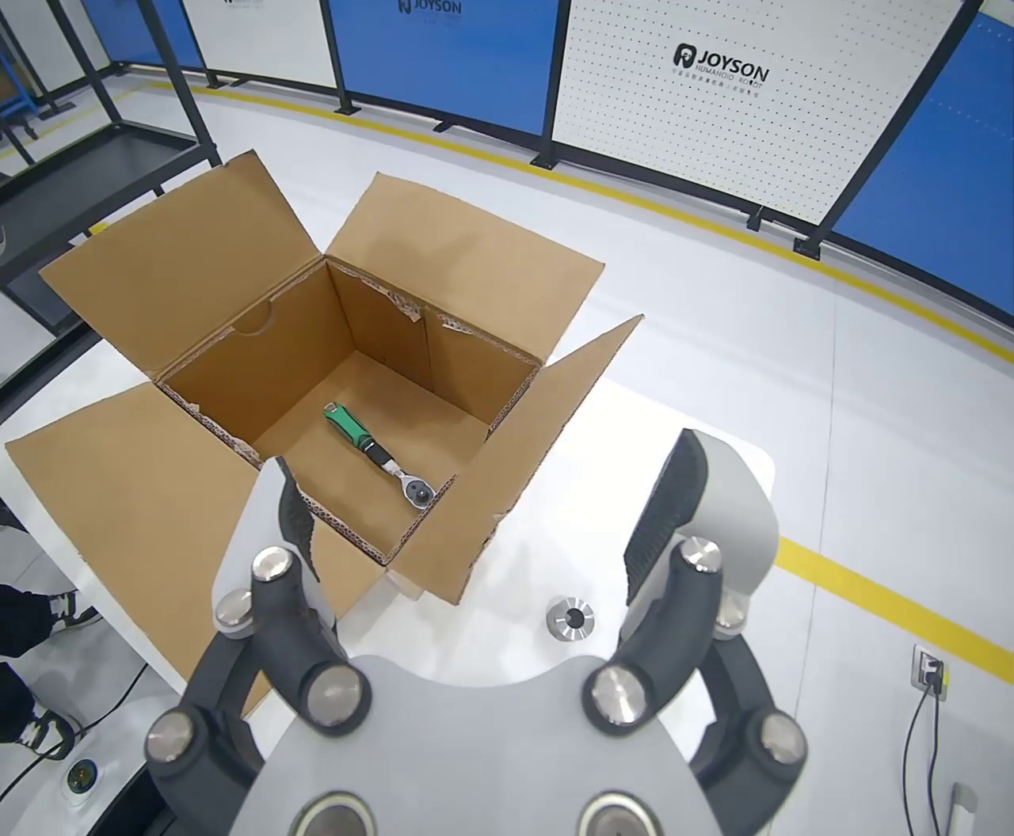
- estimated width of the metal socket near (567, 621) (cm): 5.2
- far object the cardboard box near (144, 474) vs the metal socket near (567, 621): metal socket
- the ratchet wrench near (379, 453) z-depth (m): 0.474
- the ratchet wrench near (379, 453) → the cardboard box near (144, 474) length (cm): 22.5
